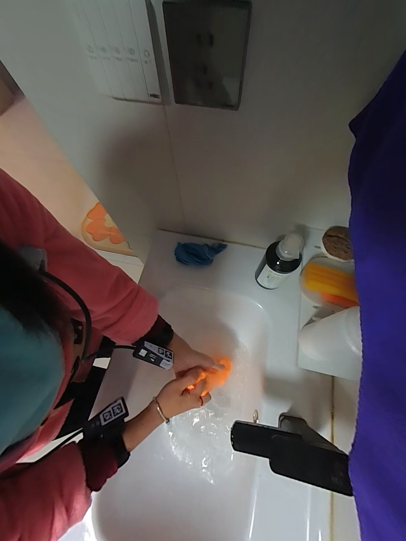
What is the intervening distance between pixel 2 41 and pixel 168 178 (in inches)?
10.48

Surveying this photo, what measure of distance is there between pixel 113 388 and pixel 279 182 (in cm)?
55.5

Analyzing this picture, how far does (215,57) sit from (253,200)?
0.271 metres

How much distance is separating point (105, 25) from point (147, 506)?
0.772 metres

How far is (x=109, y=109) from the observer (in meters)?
0.315

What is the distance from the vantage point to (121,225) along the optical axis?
1.981ft

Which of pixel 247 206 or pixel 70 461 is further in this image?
pixel 247 206

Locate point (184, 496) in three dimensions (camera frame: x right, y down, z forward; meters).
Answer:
(-0.040, 0.485, 0.464)

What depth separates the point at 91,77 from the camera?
0.275 m

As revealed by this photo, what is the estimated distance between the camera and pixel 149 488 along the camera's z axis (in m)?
0.472

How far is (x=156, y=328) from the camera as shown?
0.420m

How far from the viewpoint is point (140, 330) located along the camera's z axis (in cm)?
38.1

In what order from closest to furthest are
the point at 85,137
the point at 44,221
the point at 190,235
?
the point at 44,221, the point at 85,137, the point at 190,235

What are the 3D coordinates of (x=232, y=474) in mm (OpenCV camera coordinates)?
(67, 462, 492)

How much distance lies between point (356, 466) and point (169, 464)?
0.510 metres

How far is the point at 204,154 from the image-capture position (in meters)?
0.372

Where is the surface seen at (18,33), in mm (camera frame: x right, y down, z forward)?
(-216, -277, 254)

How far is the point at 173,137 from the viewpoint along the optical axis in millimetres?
342

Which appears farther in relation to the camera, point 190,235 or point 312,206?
point 190,235

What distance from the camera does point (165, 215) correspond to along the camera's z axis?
555mm

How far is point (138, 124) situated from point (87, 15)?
12.0 cm

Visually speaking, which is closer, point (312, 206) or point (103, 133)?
point (103, 133)

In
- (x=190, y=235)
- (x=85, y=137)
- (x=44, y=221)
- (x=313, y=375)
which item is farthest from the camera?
(x=190, y=235)
